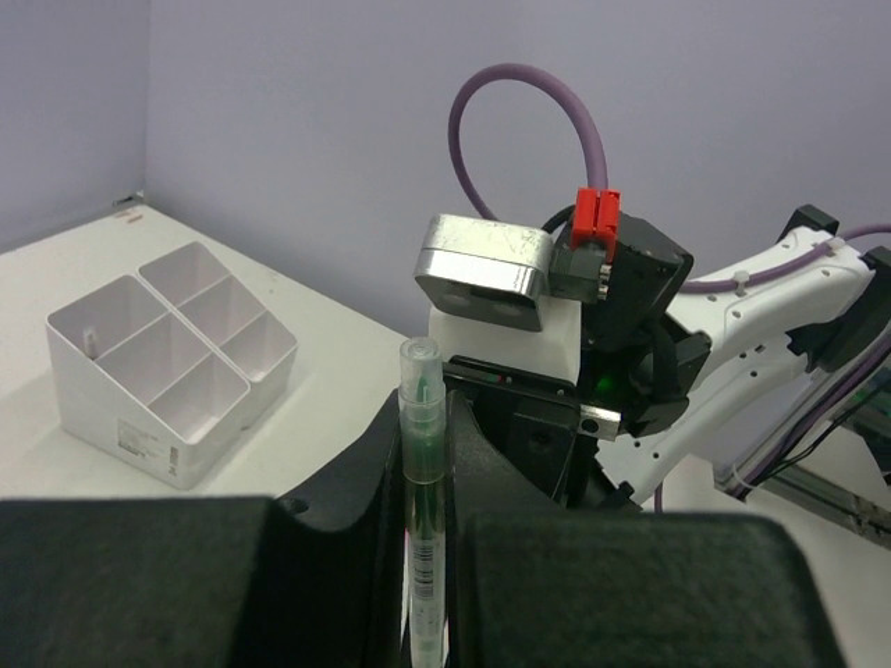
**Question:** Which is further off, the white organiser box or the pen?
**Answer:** white organiser box

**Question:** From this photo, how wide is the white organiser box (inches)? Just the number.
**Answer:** 8.4

